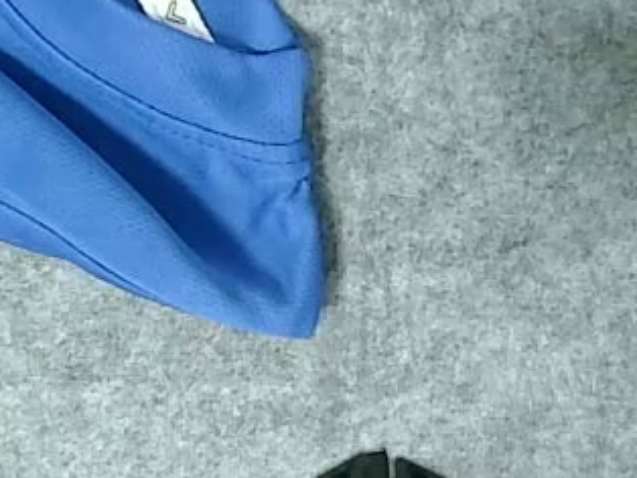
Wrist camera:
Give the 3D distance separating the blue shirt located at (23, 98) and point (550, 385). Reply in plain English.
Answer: That's roughly 5.3 in.
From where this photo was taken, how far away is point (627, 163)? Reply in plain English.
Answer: Roughly 8.1 in.
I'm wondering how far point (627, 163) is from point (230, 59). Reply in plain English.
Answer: I'd say 3.6 in.
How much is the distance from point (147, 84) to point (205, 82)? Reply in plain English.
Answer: Close to 0.5 in.
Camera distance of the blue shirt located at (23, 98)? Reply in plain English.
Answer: Maybe 8.3 in.
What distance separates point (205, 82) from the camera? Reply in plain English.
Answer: About 8.2 in from the camera.
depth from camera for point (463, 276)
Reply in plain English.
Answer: The camera is 8.5 in from point (463, 276).
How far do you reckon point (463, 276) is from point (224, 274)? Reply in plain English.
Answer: About 2.2 in, straight-line.
